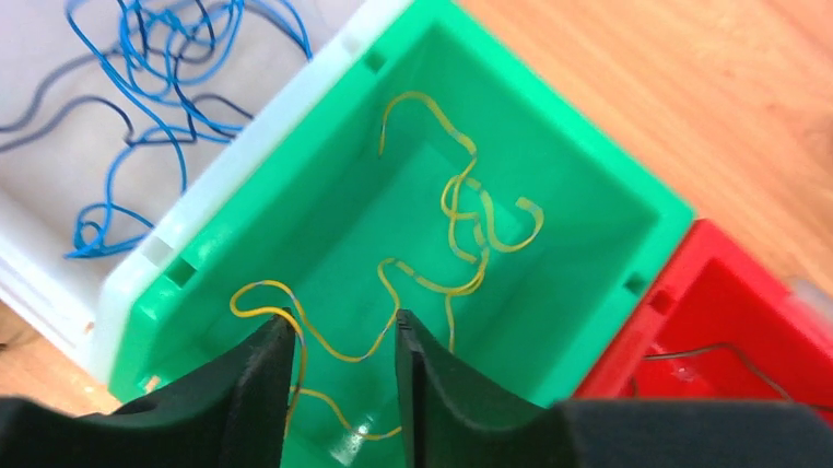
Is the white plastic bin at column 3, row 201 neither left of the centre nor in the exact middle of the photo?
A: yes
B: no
B
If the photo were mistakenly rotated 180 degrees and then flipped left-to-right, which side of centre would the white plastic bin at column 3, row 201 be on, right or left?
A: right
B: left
B
